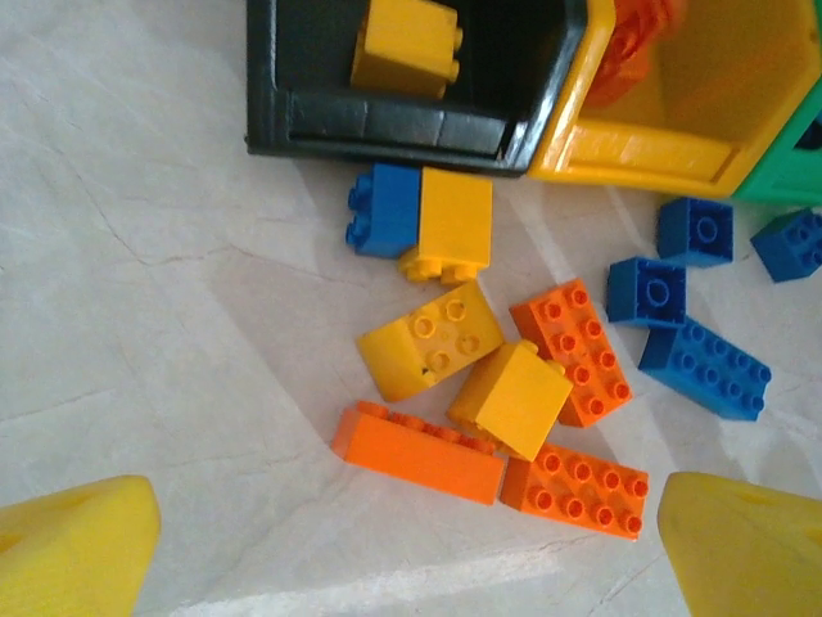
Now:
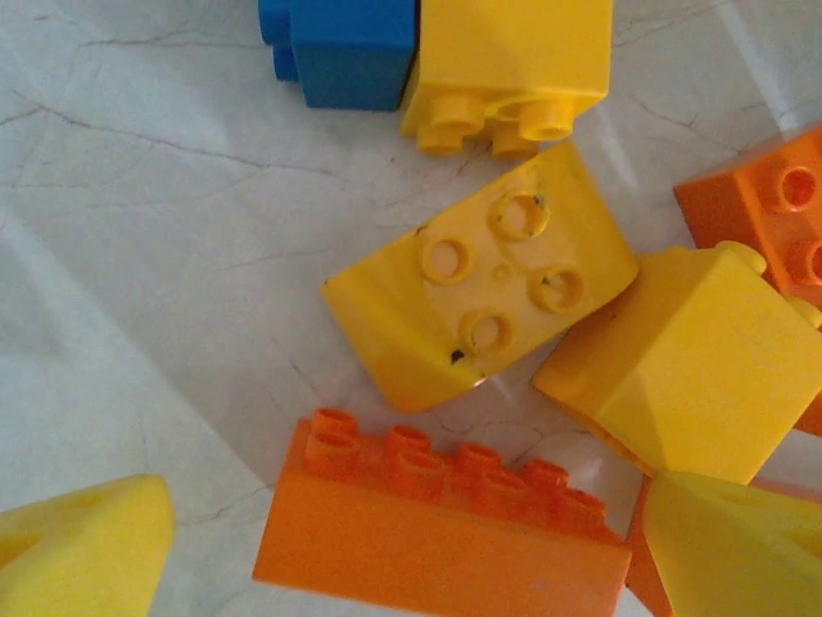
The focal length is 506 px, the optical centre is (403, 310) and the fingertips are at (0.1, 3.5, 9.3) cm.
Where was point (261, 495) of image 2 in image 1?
[320, 446]
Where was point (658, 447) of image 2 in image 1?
[500, 431]
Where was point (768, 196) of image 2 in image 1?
[543, 313]
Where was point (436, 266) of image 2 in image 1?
[419, 329]
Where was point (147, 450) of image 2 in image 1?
[263, 420]
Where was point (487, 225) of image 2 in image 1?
[441, 313]
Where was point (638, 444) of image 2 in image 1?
[493, 430]
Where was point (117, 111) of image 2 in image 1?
[266, 250]
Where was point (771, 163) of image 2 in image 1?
[543, 300]
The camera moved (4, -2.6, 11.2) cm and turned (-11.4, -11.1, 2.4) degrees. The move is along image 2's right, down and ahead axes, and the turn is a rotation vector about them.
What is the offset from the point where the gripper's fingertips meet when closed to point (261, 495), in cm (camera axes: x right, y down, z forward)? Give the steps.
In image 1: (320, 446)
Lens distortion: small
Corrected for the turn = (320, 446) rotated by (11.4, 11.1, -2.4) degrees = (424, 342)
Shift in x = 424 - 261 = 163 px
Pixels from centre = 424 - 403 = 21 px
Depth = (focal length × move right - pixels from centre × move ahead) / shift = (506 × 4 - 21 × 11.2) / 163 = (2024 - 235.2) / 163 = 1788.8 / 163 = 11.0 cm
Right of the camera = (x - centre x) × depth / focal length = (261 - 403) × 11.0 / 506 = -3.1 cm
Down from the camera = (y - centre y) × depth / focal length = (495 - 310) × 11.0 / 506 = 4.0 cm
From the fingertips = (right, down, depth) - fingertips = (-3.1, 4.0, 11.0) - (0.1, 3.5, 9.3) = (-3.2, 0.5, 1.7) cm
If I closed now, would that point be between the fingertips? maybe
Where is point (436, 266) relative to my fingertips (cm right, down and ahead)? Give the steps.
In image 1: (419, 329)
Lens distortion: small
Corrected for the turn = (419, 329) rotated by (11.4, 11.1, -2.4) degrees = (519, 224)
Shift in x = 519 - 436 = 83 px
Pixels from centre = 519 - 403 = 116 px
Depth = (focal length × move right - pixels from centre × move ahead) / shift = (506 × 4 - 116 × 11.2) / 83 = (2024 - 1299.2) / 83 = 724.8 / 83 = 8.7 cm
Right of the camera = (x - centre x) × depth / focal length = (436 - 403) × 8.7 / 506 = 0.6 cm
Down from the camera = (y - centre y) × depth / focal length = (266 - 310) × 8.7 / 506 = -0.8 cm
From the fingertips = (right, down, depth) - fingertips = (0.6, -0.8, 8.7) - (0.1, 3.5, 9.3) = (0.5, -4.3, -0.6) cm
If I closed now, would that point be between the fingertips? no
